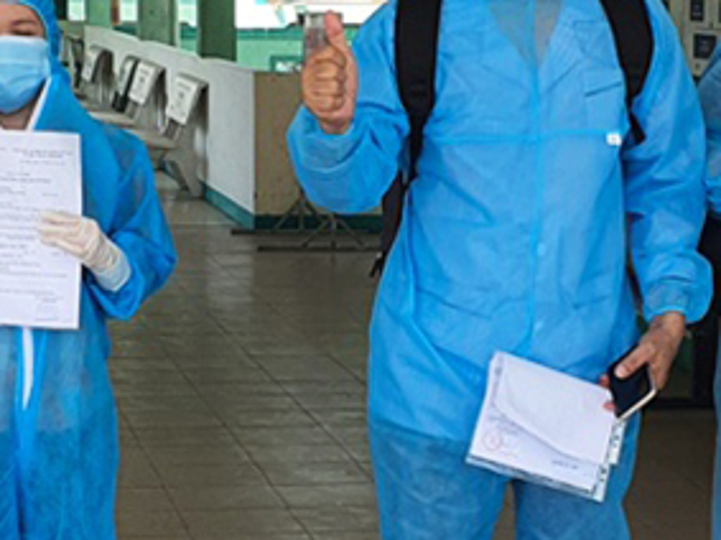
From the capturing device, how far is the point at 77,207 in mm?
3455

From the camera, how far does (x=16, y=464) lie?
3469mm

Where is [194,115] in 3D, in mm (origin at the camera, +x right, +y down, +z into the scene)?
(-1186, -1105, 14681)

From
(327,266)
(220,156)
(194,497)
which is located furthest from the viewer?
(220,156)

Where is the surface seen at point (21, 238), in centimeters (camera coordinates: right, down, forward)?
(-57, -5, 343)

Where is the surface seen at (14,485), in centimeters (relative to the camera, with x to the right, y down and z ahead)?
(-59, 37, 347)

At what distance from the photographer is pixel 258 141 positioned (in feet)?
41.6

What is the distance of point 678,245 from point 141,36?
15.5m

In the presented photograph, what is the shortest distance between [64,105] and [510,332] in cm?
87

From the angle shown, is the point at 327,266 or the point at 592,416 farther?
the point at 327,266

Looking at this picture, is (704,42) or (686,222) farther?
(704,42)

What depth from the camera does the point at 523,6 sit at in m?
3.47

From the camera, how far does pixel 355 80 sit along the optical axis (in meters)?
3.32

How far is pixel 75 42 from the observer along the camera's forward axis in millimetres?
24372

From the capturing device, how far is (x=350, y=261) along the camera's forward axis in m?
11.7

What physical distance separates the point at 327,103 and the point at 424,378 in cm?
51

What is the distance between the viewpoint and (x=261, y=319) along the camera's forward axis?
32.1 feet

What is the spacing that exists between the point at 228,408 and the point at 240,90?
5.43 metres

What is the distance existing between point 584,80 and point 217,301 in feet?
22.7

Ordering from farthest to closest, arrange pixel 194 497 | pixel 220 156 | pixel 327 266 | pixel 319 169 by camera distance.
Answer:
pixel 220 156, pixel 327 266, pixel 194 497, pixel 319 169

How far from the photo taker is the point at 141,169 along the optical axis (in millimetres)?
3666

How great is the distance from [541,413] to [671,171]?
0.48 m

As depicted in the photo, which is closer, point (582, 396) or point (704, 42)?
point (582, 396)
